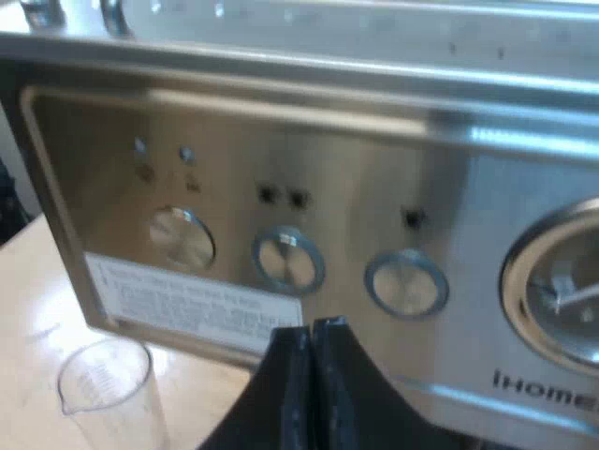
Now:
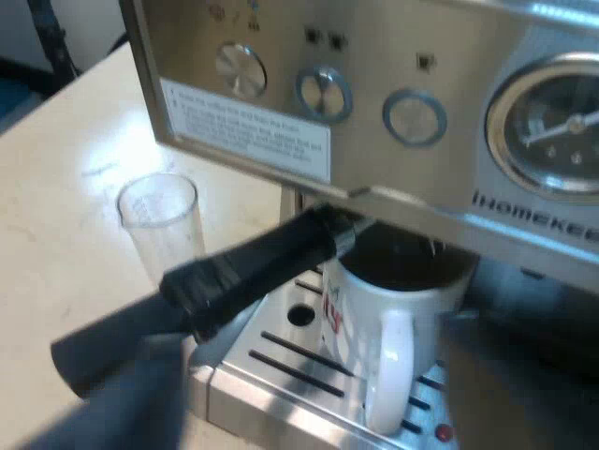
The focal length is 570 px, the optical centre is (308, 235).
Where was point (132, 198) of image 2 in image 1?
[76, 374]
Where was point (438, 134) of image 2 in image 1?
[439, 304]
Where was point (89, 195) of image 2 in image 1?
[33, 364]
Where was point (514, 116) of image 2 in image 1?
[535, 276]
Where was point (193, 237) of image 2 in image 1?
[149, 413]
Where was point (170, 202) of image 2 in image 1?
[122, 374]
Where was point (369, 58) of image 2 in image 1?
[341, 218]
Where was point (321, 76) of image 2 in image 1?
[283, 240]
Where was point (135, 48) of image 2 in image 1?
[51, 220]
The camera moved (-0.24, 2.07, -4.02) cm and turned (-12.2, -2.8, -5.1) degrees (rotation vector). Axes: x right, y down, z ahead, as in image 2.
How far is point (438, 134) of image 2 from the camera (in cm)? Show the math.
Same point in image 1: (439, 304)
Lens distortion: small
Corrected for the turn = (439, 304) rotated by (12.2, 2.8, 5.1) degrees = (467, 195)
Shift in y = 195 - 134 = 61 px
Pixels from centre = 195 - 235 = -40 px
Depth = (focal length × move down - pixels from centre × move ahead) / shift = (570 × 2.07 - (-40) × (-4.02)) / 61 = (1179.9 - 160.8) / 61 = 1019.1 / 61 = 16.7 cm
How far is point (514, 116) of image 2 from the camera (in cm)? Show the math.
Same point in image 1: (535, 276)
Lens distortion: small
Corrected for the turn = (535, 276) rotated by (12.2, 2.8, 5.1) degrees = (570, 176)
Shift in y = 176 - 116 = 60 px
Pixels from centre = 176 - 235 = -59 px
Depth = (focal length × move down - pixels from centre × move ahead) / shift = (570 × 2.07 - (-59) × (-4.02)) / 60 = (1179.9 - 237.18) / 60 = 942.72 / 60 = 15.7 cm
